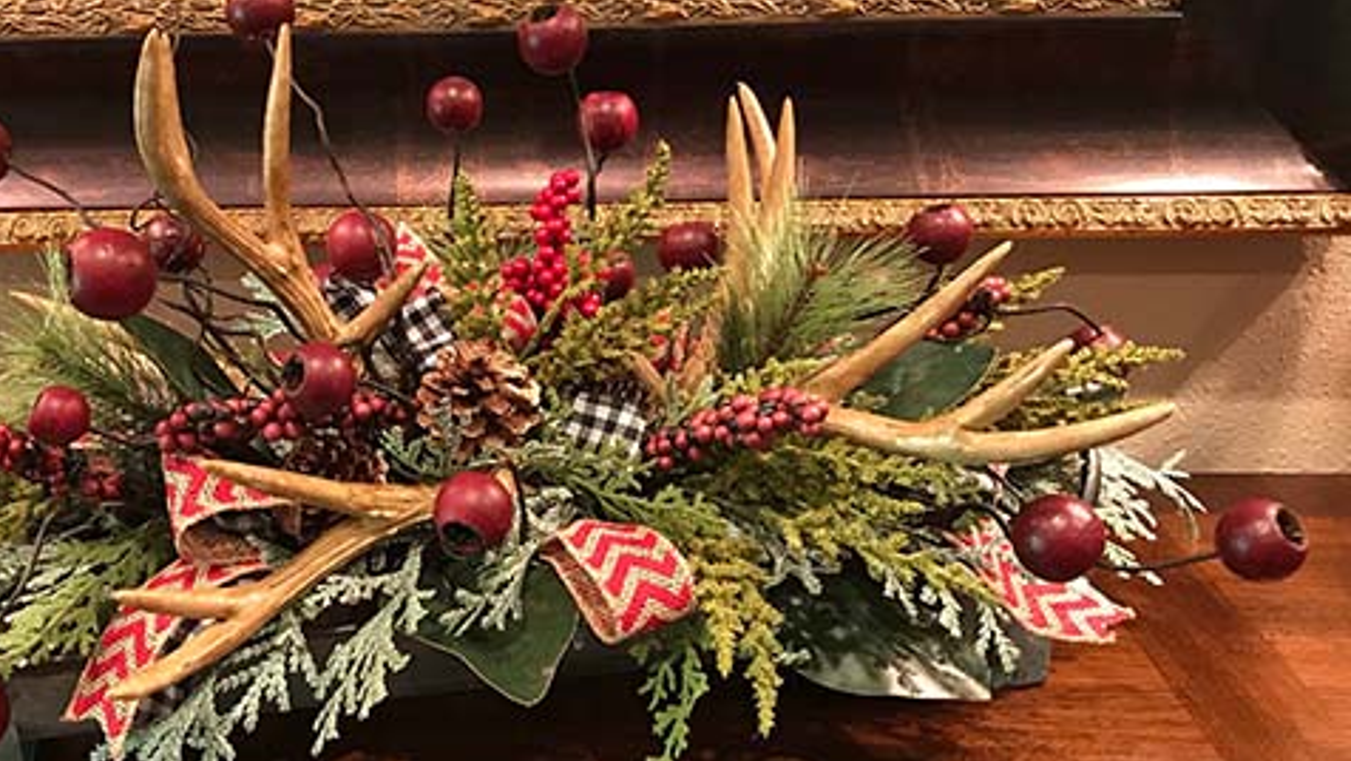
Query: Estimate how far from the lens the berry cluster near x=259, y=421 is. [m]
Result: 1.039 meters.
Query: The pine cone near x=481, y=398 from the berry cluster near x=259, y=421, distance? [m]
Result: 0.110 meters.
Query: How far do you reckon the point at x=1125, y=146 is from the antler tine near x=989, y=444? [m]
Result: 0.454 meters.
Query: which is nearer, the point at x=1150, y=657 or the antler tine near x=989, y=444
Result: The antler tine near x=989, y=444.
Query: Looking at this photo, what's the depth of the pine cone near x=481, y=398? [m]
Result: 1.067 meters.
